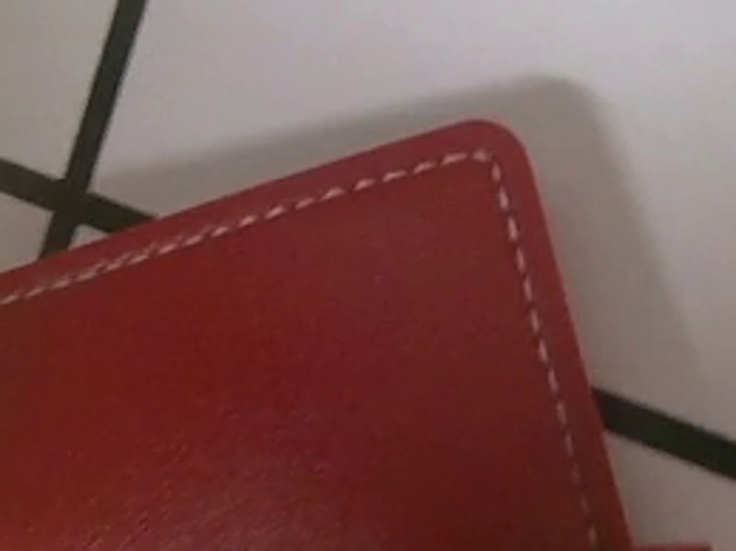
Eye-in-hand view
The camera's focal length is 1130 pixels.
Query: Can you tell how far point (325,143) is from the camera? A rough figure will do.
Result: 12 cm
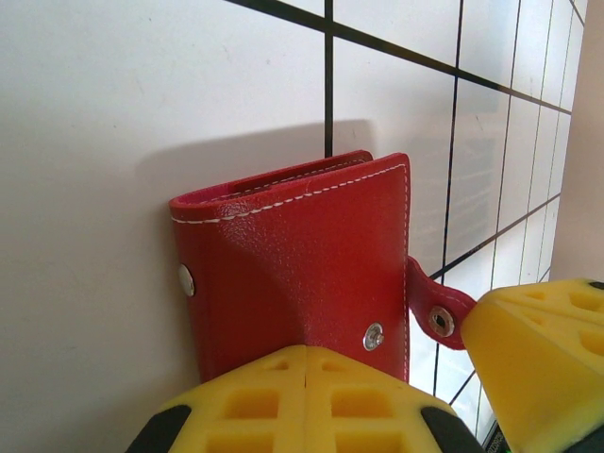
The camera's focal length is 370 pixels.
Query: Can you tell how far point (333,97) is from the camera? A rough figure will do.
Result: 11 cm
